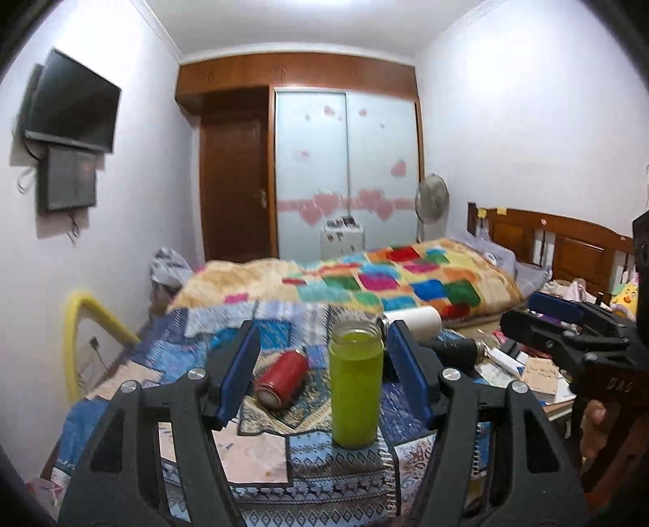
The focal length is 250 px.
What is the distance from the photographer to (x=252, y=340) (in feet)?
0.337

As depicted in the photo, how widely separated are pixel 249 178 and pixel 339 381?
9.283 ft

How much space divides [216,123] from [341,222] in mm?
1995

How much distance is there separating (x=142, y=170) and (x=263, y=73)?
145.6 centimetres

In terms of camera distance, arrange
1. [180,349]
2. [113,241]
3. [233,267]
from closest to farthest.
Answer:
[180,349] → [233,267] → [113,241]

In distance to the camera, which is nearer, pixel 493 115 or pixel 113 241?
pixel 113 241

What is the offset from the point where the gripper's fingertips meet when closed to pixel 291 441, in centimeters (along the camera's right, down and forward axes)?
(-4.7, 22.0, 15.2)

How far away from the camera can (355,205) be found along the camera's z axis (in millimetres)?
2360

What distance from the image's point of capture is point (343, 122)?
7.061 feet

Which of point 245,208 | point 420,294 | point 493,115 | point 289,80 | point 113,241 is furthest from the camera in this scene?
point 245,208

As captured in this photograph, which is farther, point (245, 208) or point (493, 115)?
point (245, 208)

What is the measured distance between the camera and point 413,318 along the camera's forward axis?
50.1cm

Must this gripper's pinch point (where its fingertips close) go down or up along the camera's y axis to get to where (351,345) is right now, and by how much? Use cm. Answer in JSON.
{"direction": "down", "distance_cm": 5.2}

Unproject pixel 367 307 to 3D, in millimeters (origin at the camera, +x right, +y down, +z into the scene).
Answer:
(144, 157, 832)

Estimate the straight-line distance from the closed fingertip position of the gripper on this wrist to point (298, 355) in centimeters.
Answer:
32.6

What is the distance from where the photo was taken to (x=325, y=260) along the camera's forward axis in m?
2.066

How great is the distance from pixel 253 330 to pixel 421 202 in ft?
6.603

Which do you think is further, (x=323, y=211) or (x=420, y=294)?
(x=323, y=211)

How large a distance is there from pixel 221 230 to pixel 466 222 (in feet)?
8.547

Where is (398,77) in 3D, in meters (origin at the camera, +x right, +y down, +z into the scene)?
(0.789, -1.979, 2.059)

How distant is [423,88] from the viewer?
2014 mm

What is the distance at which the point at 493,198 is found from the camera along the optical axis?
143.8cm

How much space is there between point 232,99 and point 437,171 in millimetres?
2247

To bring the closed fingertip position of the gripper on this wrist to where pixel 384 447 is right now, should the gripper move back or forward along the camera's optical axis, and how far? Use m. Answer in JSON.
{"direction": "forward", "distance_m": 0.131}

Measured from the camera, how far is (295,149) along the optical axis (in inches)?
85.43

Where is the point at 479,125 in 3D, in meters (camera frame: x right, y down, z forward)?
(1.162, -1.024, 1.409)

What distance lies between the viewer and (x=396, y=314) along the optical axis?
508 mm
